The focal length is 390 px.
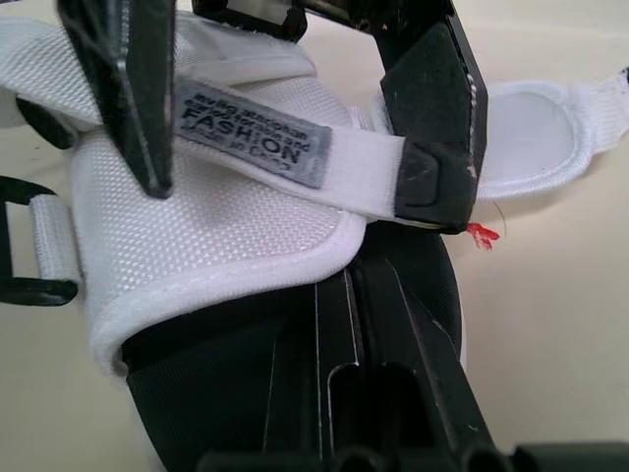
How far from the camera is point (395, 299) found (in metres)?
0.070

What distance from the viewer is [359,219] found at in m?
0.074

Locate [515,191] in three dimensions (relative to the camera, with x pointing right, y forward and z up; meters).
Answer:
(0.068, 0.132, 0.016)

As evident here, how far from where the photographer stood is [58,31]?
0.234ft

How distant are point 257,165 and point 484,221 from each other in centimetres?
9.0

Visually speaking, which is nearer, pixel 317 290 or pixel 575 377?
pixel 317 290

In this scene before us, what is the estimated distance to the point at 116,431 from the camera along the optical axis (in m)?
0.090

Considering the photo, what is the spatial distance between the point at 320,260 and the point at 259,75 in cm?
4.6

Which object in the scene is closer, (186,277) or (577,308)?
(186,277)

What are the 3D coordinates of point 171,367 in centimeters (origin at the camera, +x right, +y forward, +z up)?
(-2.9, 7.5, -2.5)

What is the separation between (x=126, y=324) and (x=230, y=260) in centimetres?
2.1

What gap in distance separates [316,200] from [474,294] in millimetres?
64

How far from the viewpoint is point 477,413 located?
0.182 ft

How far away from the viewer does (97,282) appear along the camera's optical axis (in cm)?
6.9

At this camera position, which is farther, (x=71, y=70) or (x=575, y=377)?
(x=575, y=377)

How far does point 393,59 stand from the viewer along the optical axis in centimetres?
10.1

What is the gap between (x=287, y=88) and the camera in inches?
3.46

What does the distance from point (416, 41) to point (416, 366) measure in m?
0.078

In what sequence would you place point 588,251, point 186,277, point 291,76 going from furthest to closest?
point 588,251 > point 291,76 > point 186,277

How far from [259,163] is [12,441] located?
90 mm

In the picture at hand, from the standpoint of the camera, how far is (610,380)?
0.092 meters

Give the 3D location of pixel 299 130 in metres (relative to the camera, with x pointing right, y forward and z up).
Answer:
(-0.004, 0.074, 0.020)

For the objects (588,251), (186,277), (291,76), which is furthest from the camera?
(588,251)
